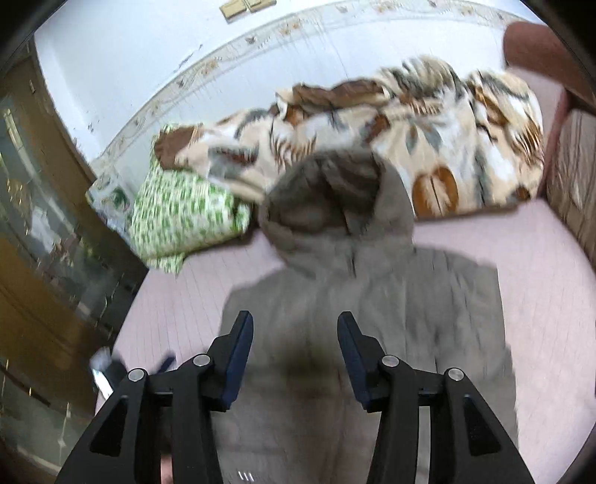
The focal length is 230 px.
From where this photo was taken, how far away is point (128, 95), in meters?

About 0.582 meters.

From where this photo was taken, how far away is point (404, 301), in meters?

About 0.303 meters.

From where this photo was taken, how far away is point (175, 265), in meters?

About 0.686 meters.

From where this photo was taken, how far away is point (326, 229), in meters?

About 0.477 meters.

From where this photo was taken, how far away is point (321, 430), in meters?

About 0.251 meters.

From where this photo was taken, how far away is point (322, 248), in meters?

About 0.467 meters.

